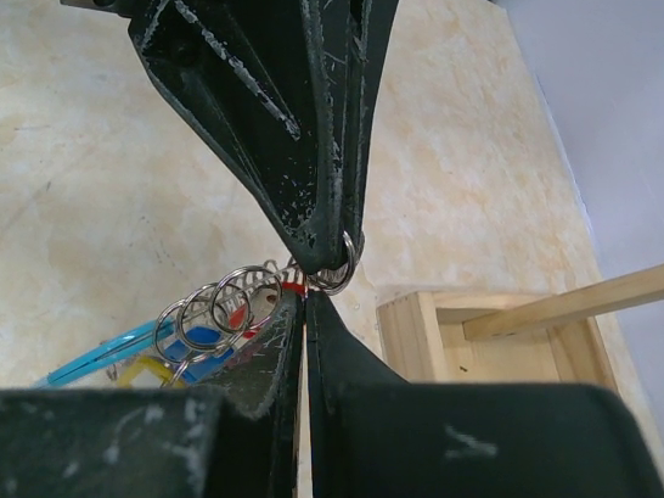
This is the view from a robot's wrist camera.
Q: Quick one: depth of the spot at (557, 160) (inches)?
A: 26.5 in
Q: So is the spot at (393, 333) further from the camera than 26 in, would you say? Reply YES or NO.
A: NO
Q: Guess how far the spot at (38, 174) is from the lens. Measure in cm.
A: 28.6 cm
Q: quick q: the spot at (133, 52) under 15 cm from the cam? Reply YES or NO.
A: NO
